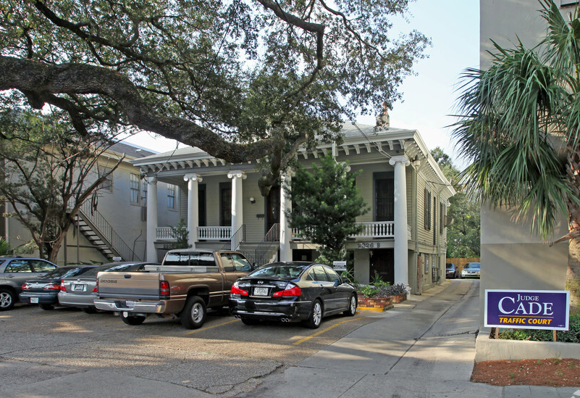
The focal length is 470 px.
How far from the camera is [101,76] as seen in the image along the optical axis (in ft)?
31.5

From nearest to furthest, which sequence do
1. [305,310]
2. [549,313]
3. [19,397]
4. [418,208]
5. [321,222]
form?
[19,397] < [549,313] < [305,310] < [321,222] < [418,208]

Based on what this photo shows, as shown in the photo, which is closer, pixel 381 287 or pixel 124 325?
pixel 124 325

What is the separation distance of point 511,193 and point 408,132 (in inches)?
447

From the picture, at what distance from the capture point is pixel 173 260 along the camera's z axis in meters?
12.1

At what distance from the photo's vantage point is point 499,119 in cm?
746

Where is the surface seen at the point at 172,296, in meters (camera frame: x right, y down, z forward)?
(-2.36, 1.95, 9.44)

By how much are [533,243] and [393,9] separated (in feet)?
25.1

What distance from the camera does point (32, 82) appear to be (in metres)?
9.34

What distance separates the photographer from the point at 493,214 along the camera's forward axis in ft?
29.8

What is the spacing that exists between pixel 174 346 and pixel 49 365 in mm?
2074

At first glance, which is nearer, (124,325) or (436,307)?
(124,325)

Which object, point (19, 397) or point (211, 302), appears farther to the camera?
point (211, 302)

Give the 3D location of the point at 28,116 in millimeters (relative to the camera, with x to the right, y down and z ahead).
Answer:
(-8863, -2798, 15926)

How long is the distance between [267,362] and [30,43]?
35.3 ft

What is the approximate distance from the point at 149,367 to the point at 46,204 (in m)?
13.9

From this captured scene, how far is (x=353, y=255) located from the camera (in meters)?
21.4

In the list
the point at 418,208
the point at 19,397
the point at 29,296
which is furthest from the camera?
the point at 418,208

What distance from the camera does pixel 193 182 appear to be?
2356cm

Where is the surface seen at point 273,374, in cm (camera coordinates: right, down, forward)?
(-24, 252, 676)

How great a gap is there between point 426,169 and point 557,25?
16.9m

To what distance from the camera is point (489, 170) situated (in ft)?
26.1

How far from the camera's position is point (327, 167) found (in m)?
16.3
